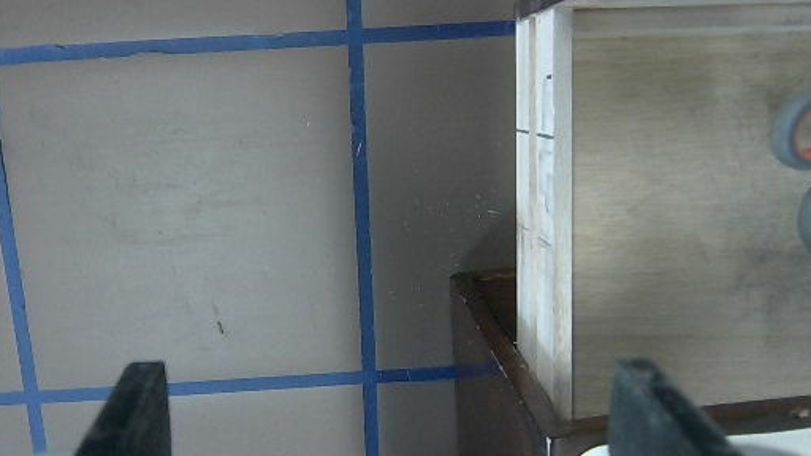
Input: Would the gripper have to move left or right to meet the scissors at pixel (x=792, y=151)?
(a) left
(b) right
Output: (b) right
Input: Robot, how far forward along the approach axis is the scissors at pixel (x=792, y=151) from your fingertips?
(a) 127 mm
(b) 226 mm
Output: (b) 226 mm
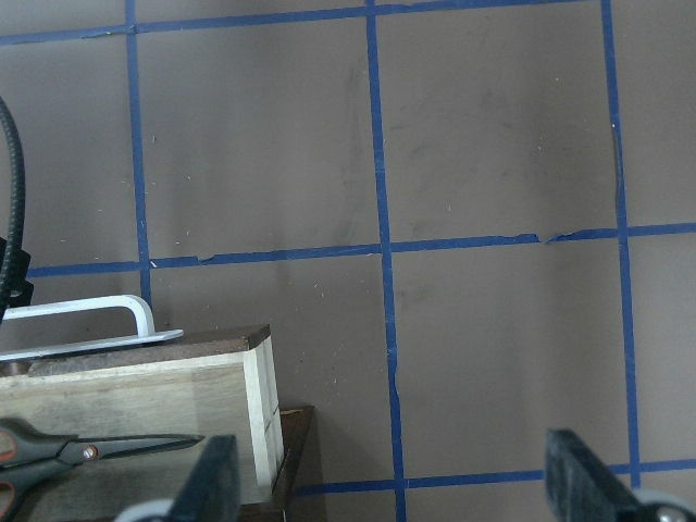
Input: Would the gripper have to move left or right to meet the scissors at pixel (x=33, y=456)?
(a) right
(b) left
Output: (b) left
Input: Robot, how far forward along the approach axis is the scissors at pixel (x=33, y=456) from your fingertips?
(a) 106 mm
(b) 150 mm
Output: (b) 150 mm
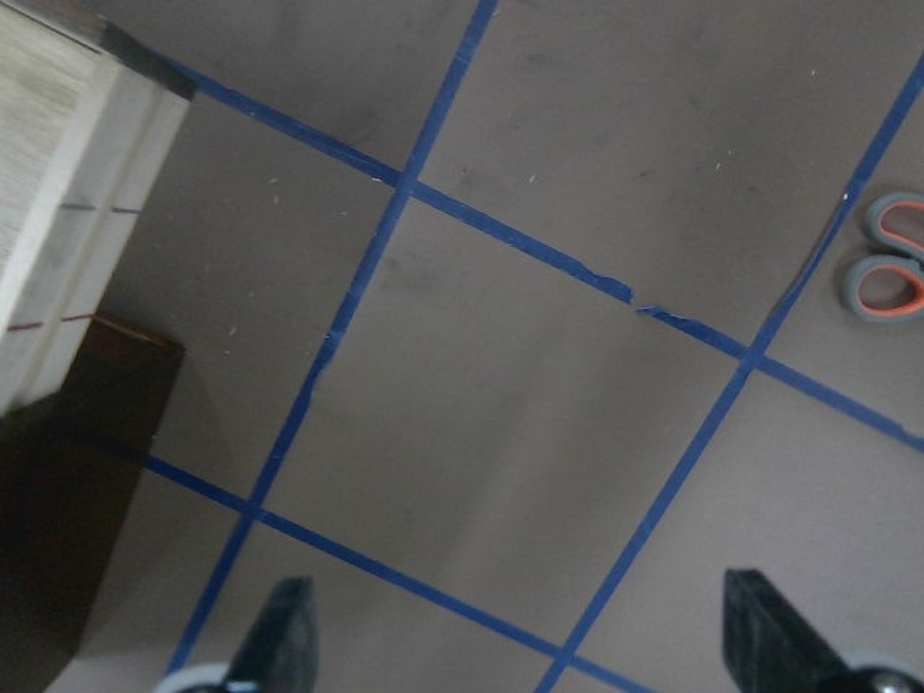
Input: Would the gripper have to move left or right to meet the scissors at pixel (x=881, y=215)?
(a) right
(b) left
Output: (a) right
Input: Robot, how far forward along the approach axis is the scissors at pixel (x=881, y=215) from your fingertips?
(a) 242 mm
(b) 412 mm
(c) 702 mm
Output: (a) 242 mm
